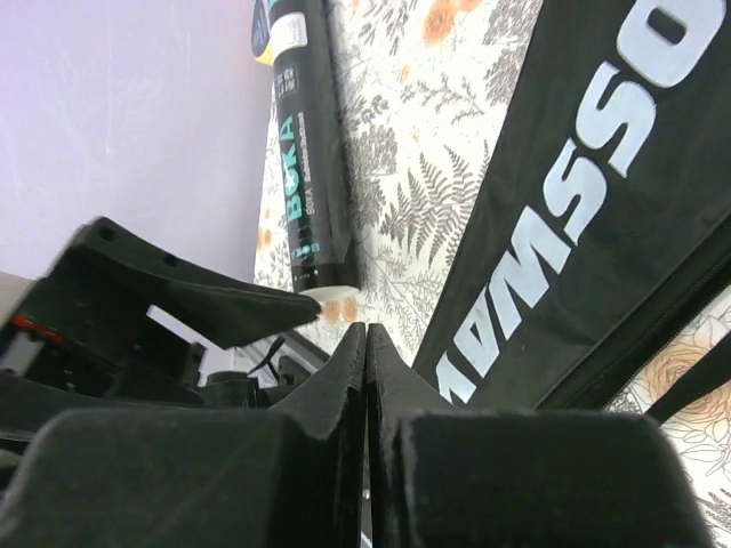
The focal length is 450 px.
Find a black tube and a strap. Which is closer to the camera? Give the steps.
Black tube: at (311, 143), depth ≈ 45.9 cm
Strap: at (709, 373), depth ≈ 21.1 cm
Comparison: 21.1 < 45.9
Answer: strap
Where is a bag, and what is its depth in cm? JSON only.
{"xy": [595, 250], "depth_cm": 24.5}
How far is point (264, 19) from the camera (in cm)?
60.4
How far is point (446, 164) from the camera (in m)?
0.364
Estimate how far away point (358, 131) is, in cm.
47.3
